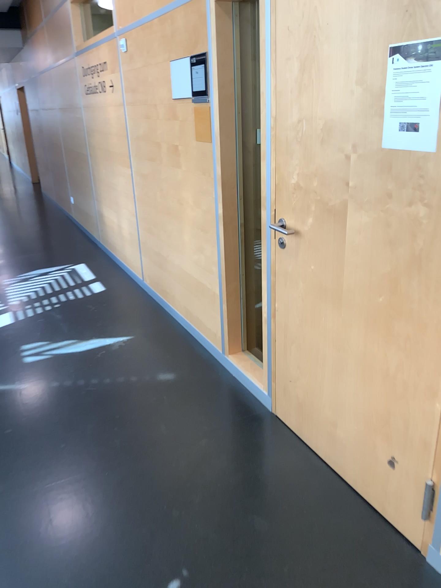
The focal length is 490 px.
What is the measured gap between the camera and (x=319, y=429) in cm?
222

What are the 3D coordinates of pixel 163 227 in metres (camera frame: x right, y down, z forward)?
(-0.41, -0.44, 3.60)

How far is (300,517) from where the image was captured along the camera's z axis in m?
1.94

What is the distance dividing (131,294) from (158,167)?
1.33m

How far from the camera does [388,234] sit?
161 cm

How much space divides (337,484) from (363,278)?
0.94 m

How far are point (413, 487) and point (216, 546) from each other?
747 mm

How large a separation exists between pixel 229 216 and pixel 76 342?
1.51 metres

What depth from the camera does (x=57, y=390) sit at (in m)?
2.87

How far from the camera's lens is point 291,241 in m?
2.13

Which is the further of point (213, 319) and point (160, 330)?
point (160, 330)

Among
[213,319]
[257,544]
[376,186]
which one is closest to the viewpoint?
[376,186]

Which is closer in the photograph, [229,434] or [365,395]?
[365,395]

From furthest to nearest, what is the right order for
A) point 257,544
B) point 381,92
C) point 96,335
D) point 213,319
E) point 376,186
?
point 96,335 > point 213,319 > point 257,544 > point 376,186 > point 381,92

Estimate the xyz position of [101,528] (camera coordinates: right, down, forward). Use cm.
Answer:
(-46, 94, 192)

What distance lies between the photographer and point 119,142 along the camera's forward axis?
428 centimetres

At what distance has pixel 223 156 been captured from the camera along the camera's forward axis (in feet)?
8.63

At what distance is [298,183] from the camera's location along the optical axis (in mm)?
2006

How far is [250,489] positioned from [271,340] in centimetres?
70

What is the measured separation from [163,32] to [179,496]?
8.55 ft

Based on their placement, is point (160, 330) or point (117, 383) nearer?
point (117, 383)

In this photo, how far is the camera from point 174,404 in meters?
2.70

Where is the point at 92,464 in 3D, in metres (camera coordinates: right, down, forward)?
(-0.59, 0.82, 2.27)
